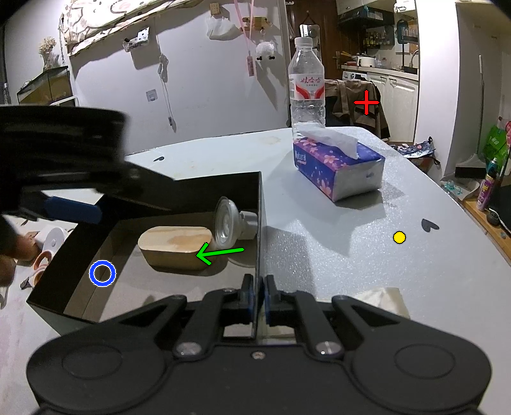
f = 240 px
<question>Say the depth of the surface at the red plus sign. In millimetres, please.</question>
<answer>924 mm</answer>
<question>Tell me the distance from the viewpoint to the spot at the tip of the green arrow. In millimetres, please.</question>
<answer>215 mm</answer>
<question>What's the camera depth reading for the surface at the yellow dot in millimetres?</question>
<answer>230 mm</answer>
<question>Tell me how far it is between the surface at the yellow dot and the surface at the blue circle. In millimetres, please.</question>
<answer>336 mm</answer>
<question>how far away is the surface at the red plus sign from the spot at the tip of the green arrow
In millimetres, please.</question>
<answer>1069 mm</answer>
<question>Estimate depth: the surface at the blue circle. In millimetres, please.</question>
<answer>224 mm</answer>
